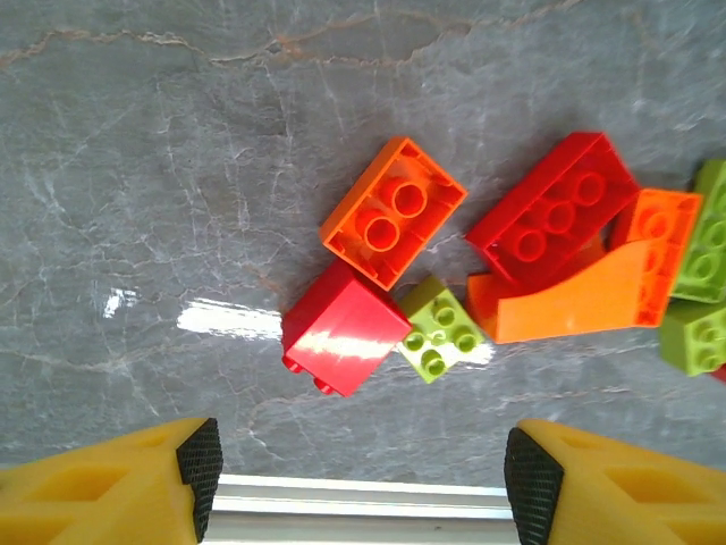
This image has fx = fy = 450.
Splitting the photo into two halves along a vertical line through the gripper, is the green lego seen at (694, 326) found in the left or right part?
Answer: right
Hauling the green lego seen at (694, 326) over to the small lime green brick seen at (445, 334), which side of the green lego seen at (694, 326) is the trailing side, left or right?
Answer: right
